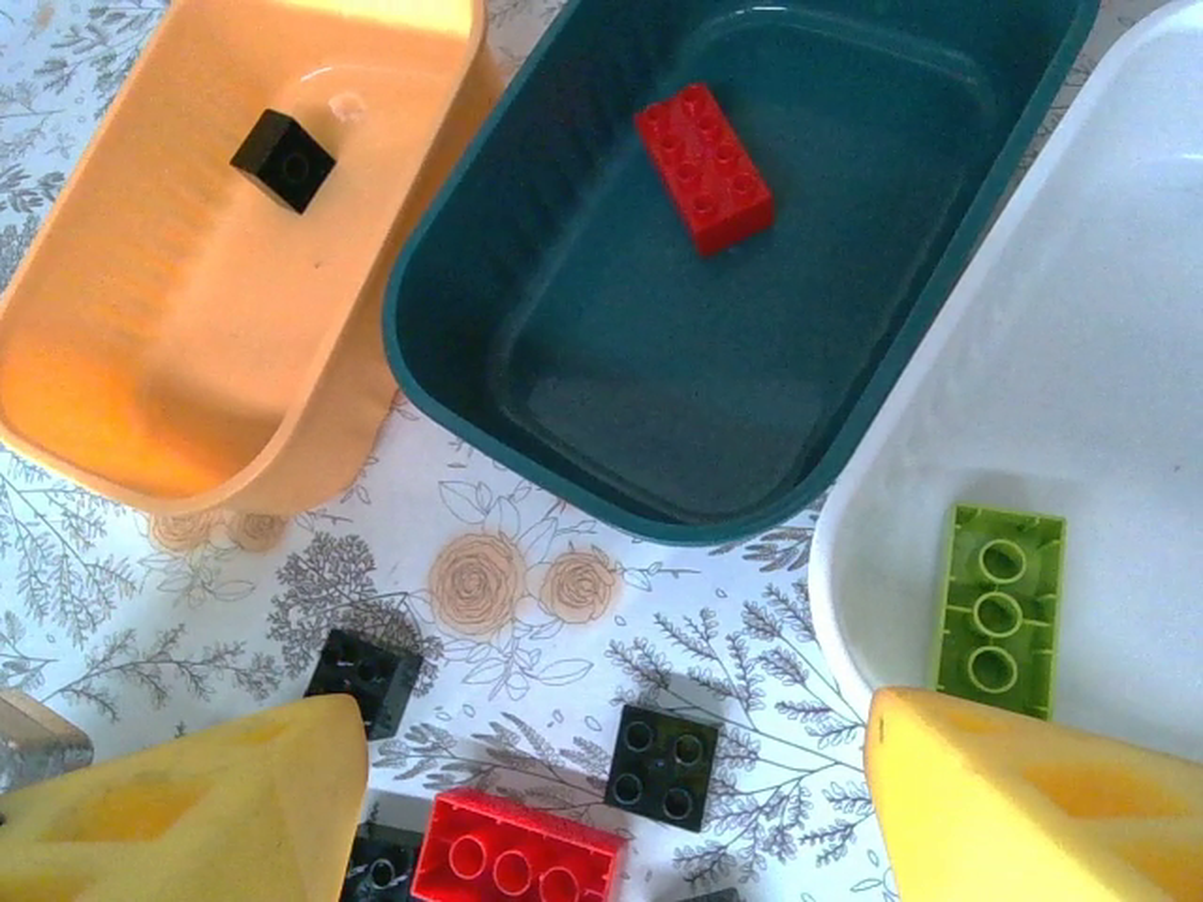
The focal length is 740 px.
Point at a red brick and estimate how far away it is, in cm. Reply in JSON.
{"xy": [517, 863], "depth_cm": 23.3}
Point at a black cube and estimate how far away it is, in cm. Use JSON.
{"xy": [284, 158], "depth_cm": 33.2}
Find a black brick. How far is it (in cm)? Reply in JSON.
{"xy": [662, 763], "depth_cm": 23.1}
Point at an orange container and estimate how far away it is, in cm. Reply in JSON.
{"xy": [113, 339], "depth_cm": 33.4}
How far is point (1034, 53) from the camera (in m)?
0.246
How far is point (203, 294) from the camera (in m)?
0.354
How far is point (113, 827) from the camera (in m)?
0.068
